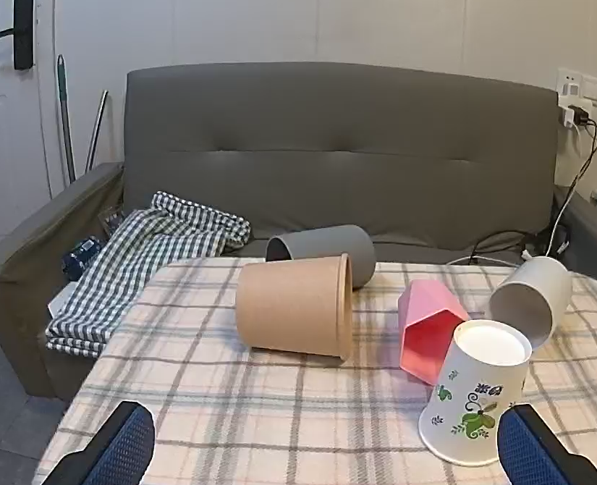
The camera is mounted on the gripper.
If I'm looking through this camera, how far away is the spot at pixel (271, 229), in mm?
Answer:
1117 mm
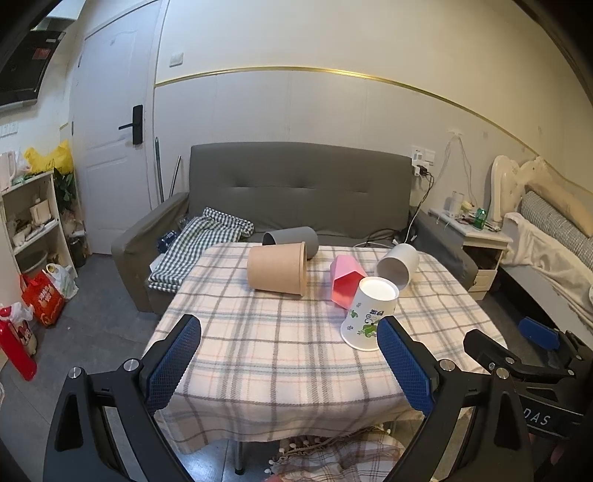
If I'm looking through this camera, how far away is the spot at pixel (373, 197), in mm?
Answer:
1045 mm
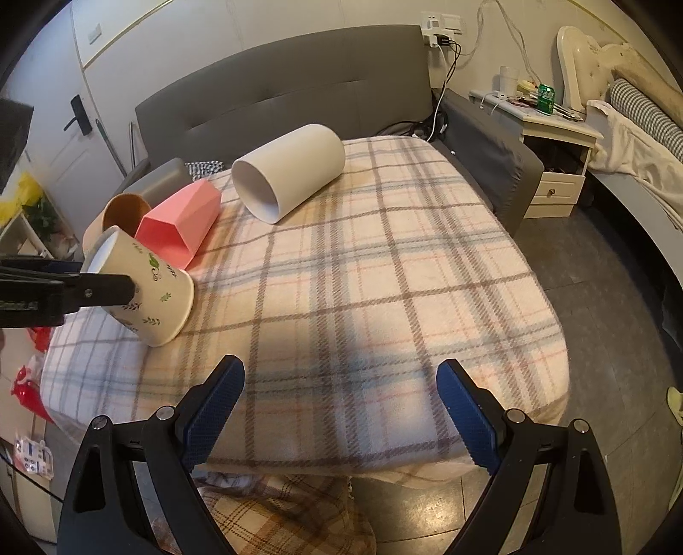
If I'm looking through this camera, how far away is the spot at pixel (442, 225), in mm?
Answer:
202 mm
